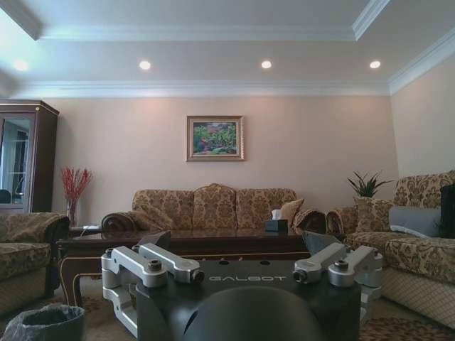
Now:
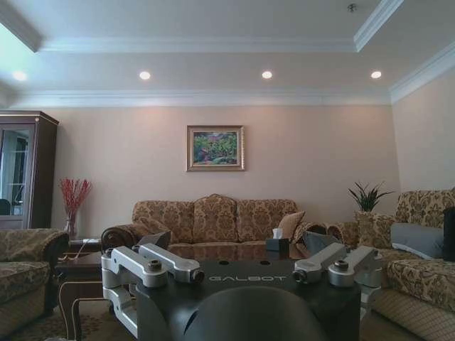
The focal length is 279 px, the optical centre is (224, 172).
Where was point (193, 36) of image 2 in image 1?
[192, 24]
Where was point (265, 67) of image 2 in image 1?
[264, 56]
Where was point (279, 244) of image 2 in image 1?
[278, 225]
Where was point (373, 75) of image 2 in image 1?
[372, 65]
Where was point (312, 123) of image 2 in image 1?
[311, 114]
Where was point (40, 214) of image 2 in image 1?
[40, 203]
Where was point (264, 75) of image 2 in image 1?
[263, 65]
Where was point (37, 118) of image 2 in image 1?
[37, 107]
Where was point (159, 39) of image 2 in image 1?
[159, 27]
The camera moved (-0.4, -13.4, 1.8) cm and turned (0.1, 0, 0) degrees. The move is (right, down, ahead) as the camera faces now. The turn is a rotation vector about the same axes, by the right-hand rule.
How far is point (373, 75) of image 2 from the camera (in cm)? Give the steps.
In image 1: (372, 65)
Lens distortion: small
Without the rotation = (372, 65) rotated by (-0.1, 0, 0) degrees = (372, 66)
Shift in y = 66 - 75 = -9 px, too small to triangulate
Depth by eye ~ 360.7 cm
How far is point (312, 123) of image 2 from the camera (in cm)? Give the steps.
In image 1: (311, 114)
Lens distortion: small
Without the rotation = (311, 114) rotated by (-0.1, 0, 0) degrees = (311, 115)
Shift in y = 115 - 123 = -8 px, too small to triangulate
Depth by eye ~ 395.5 cm
